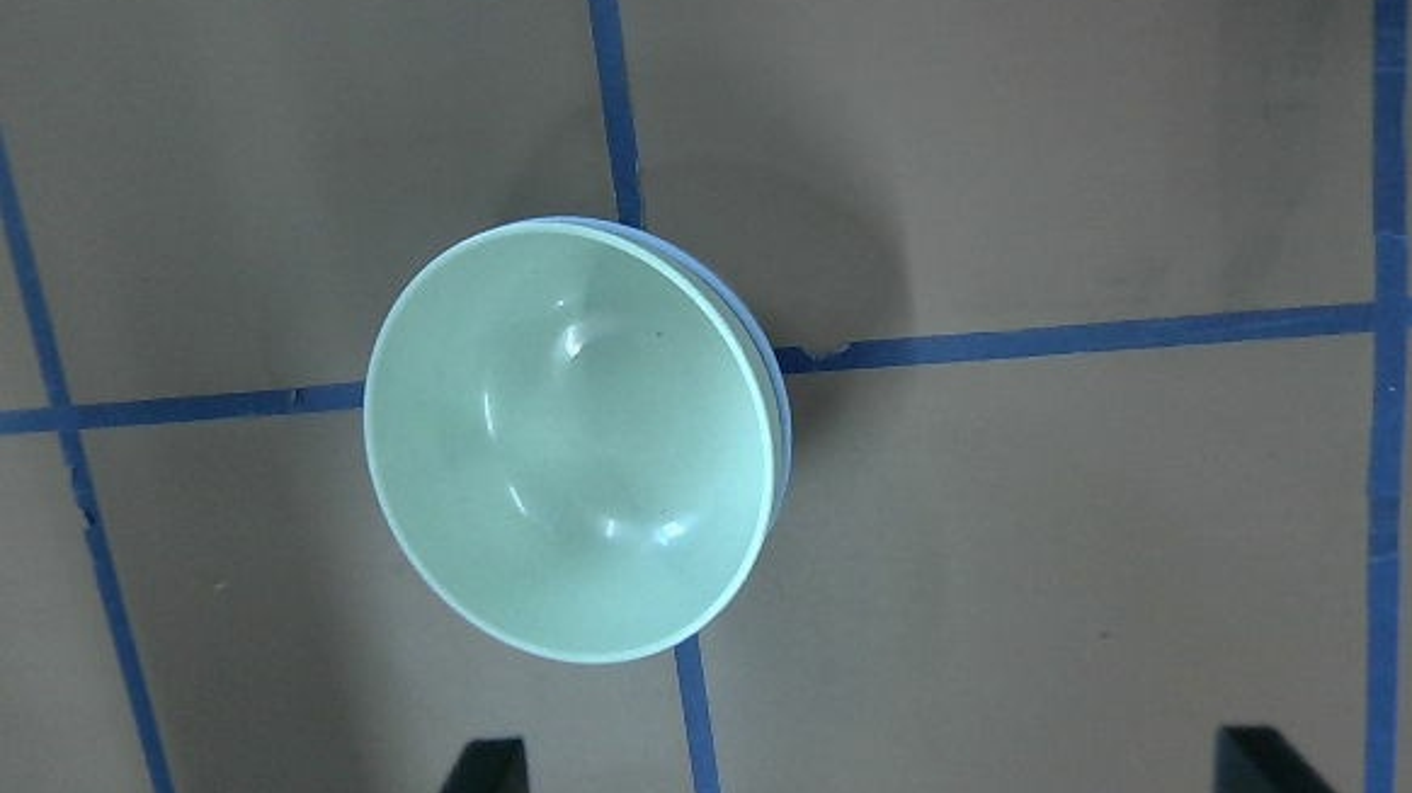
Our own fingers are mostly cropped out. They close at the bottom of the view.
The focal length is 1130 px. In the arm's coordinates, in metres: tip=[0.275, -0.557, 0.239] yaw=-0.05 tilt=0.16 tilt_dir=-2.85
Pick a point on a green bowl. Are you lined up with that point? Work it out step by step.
Green bowl: pixel (578, 425)
Where the gripper would land: (917, 405)
Error right in the picture ~ -0.120 m
Error up in the picture ~ -0.006 m
Picture right, in the arm's axes = (cos(yaw), sin(yaw)) = (cos(-0.05), sin(-0.05)) = (0.999, -0.050)
Picture up, in the arm's axes = (-sin(yaw), cos(yaw)) = (0.050, 0.999)
Move = error right * picture right + error up * picture up = -0.120 * (0.999, -0.050) + (-0.006) * (0.050, 0.999) = (-0.120, 0.000) m
Target = tip + move = (0.275, -0.557) + (-0.120, 0.000) = (0.155, -0.557) m
Length of the move = sqrt((-0.120)**2 + 0.000**2) = 0.120 m
Lined up (within 0.02 m)? 0.120 >= 0.02, so no
